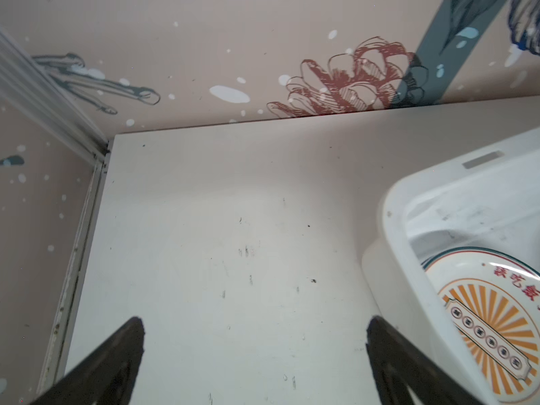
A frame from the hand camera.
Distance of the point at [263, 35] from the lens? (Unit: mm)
295 mm.

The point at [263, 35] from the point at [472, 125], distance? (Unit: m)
0.365 m.

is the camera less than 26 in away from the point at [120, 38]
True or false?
True.

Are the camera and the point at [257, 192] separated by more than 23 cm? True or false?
True.

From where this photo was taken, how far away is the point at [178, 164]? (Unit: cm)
37.5 cm.

